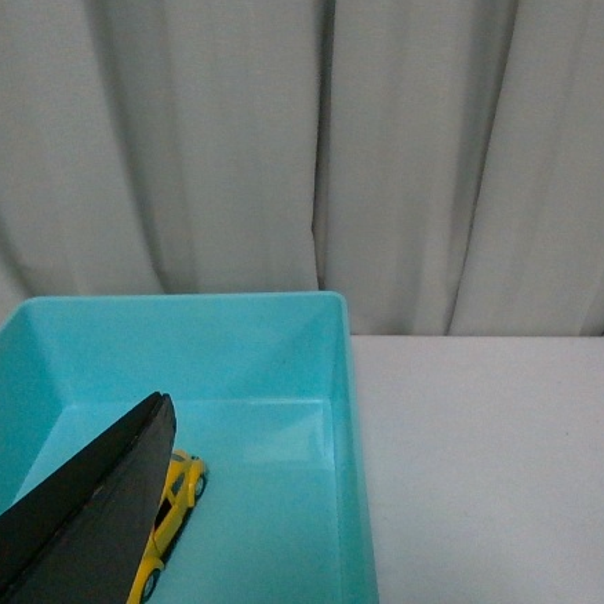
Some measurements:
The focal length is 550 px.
Operator: Does aligning the hand with the toy located at (188, 473) involve moving right?
Robot: no
Operator: In order to align with the turquoise plastic bin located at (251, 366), should the arm translate left or right?
Robot: left
Operator: how far do the fingers have to go forward to get to the toy located at (188, 473)
Roughly is fine.
Robot: 7 inches
Operator: How much does the wrist need to advance for the fingertips to be even with the turquoise plastic bin? Roughly is fine.
Robot: 10 inches
